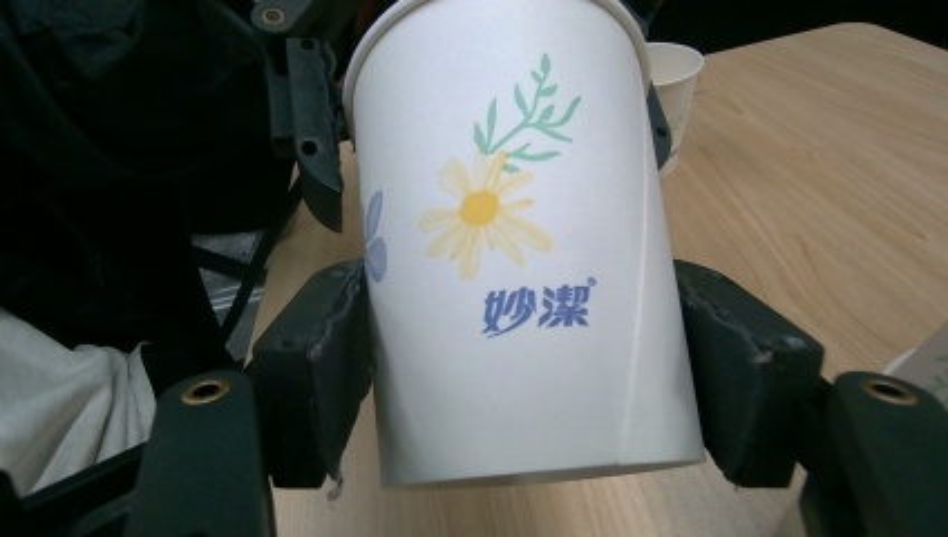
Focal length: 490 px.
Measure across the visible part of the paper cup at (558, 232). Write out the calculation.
Actual size ≈ 5.3 cm
Opposite edges: (366, 252), (665, 222)
Size in pixels = √((665 − 366)² + (252 − 222)²) = 301 px
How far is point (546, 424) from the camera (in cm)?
6.9
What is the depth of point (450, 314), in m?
0.076
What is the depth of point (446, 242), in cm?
7.8
